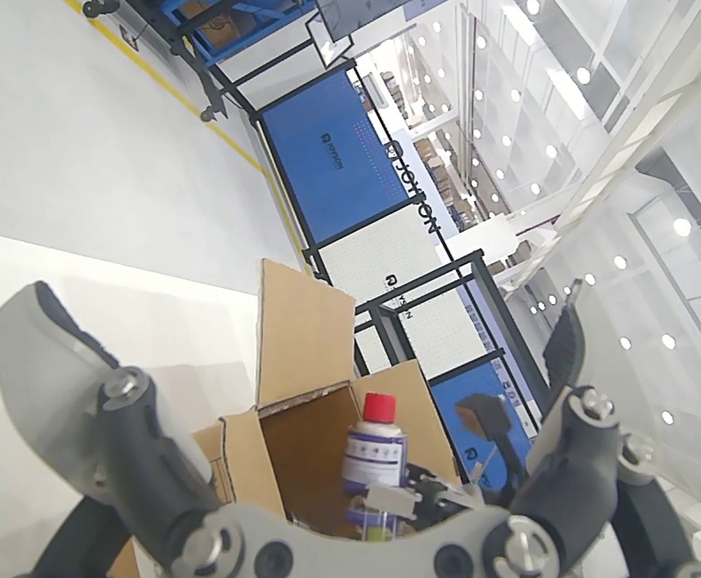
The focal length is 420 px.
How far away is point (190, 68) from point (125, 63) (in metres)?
0.950

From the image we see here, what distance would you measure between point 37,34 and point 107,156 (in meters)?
0.512

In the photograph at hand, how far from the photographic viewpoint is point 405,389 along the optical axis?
63.3cm

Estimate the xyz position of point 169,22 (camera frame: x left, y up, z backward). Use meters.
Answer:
(1.076, 1.579, -2.406)

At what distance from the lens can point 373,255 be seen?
367.5cm

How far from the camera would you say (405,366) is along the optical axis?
0.646 meters

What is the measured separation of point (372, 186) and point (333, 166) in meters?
0.450

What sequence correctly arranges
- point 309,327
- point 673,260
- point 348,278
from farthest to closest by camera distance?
point 673,260, point 348,278, point 309,327

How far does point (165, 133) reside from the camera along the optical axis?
2.211 metres

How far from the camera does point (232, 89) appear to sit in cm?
337.4

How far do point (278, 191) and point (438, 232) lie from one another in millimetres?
1515

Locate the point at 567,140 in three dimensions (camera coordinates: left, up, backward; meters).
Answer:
(-3.124, 2.134, -5.811)

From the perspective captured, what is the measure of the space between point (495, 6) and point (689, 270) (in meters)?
4.459

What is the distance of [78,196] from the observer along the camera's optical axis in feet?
4.650

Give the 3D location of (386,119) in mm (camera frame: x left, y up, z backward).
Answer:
(-357, 1683, -4095)

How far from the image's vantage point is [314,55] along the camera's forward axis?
386.7 cm

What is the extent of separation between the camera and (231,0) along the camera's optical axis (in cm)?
248.2

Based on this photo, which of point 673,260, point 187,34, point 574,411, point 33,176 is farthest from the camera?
point 673,260

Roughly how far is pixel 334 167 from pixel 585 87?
385.4 cm

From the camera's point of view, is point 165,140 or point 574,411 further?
point 165,140

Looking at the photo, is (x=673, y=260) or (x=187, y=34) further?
(x=673, y=260)

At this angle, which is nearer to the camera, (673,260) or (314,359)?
(314,359)

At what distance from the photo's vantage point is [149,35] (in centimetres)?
250.1
